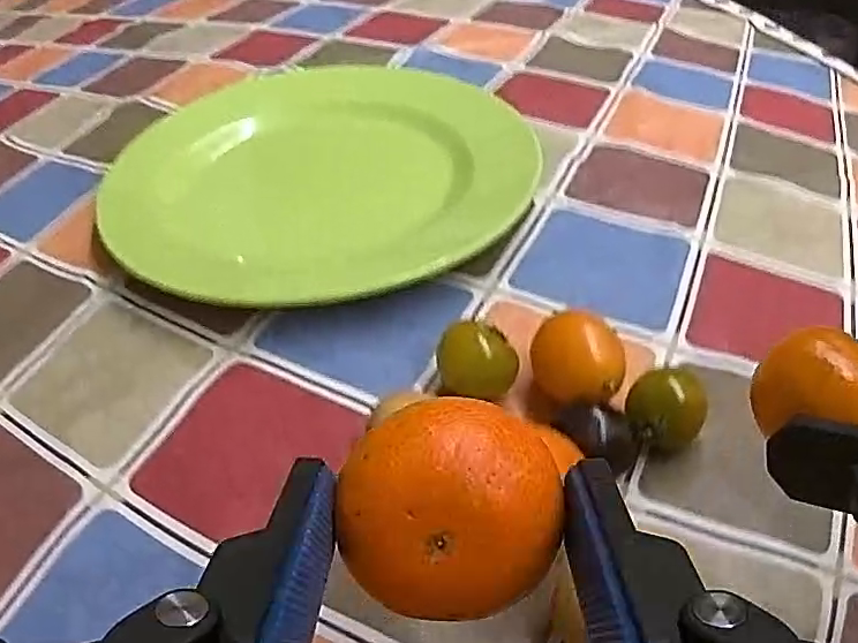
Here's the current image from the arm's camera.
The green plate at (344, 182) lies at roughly 13.8 in from the camera.
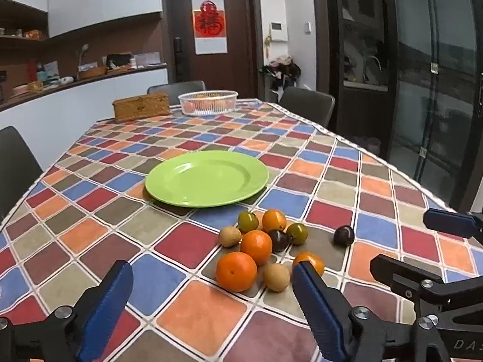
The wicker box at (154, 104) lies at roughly 40.0 in from the camera.
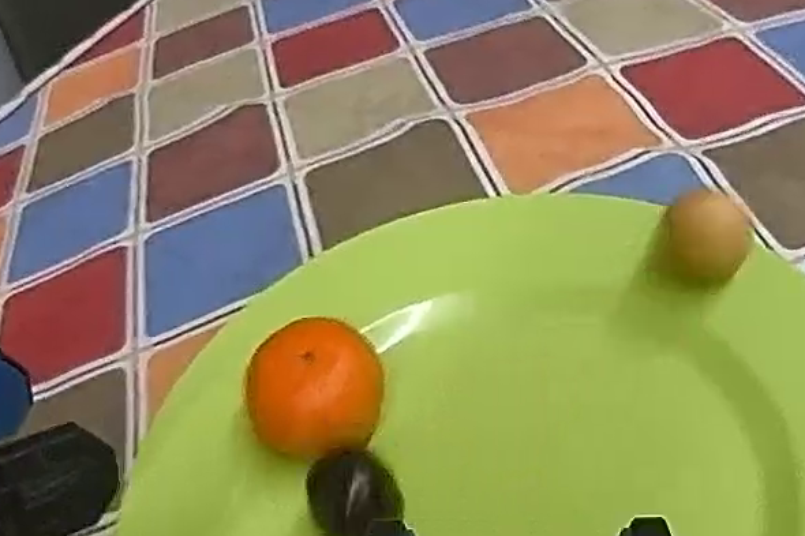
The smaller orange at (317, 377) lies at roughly 8.9 in from the camera.
